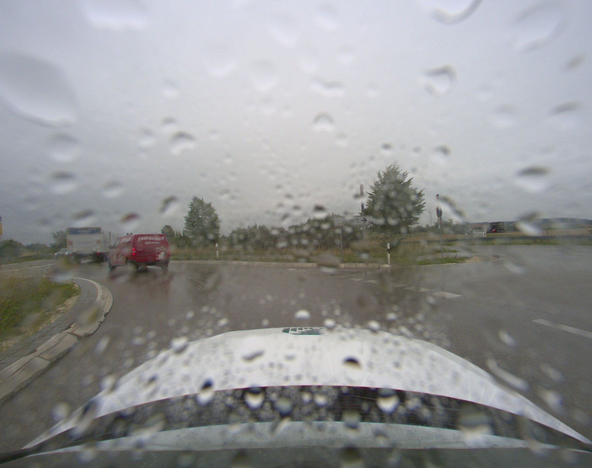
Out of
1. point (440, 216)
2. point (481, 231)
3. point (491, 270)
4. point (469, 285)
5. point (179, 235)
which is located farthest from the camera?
point (179, 235)

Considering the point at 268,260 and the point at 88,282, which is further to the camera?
the point at 268,260

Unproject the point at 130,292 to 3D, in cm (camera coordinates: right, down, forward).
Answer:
(-481, 167, 748)

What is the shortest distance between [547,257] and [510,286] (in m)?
10.0

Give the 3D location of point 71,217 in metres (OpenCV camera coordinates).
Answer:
(-20.95, -1.58, 24.05)

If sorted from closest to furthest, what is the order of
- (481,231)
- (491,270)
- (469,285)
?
(469,285) → (491,270) → (481,231)

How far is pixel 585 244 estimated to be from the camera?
61.2 feet

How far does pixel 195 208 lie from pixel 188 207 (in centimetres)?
117

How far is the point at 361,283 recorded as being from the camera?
7609 mm

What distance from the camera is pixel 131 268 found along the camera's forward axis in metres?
12.4

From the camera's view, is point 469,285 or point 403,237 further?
point 403,237

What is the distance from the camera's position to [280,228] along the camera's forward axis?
27.1 metres

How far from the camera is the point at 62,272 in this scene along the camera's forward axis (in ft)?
25.9

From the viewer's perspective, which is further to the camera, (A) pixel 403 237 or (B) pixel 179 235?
(B) pixel 179 235

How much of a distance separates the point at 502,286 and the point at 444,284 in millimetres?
1292

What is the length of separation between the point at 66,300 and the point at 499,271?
13023mm

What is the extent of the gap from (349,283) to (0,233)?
29.6 m

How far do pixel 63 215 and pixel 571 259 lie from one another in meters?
36.5

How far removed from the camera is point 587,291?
5.53m

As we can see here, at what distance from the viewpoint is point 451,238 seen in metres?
29.3

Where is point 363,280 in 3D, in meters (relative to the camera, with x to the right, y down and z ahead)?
(2.15, 1.46, 8.09)

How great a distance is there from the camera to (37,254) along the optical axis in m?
44.0

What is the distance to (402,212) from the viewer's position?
61.2ft
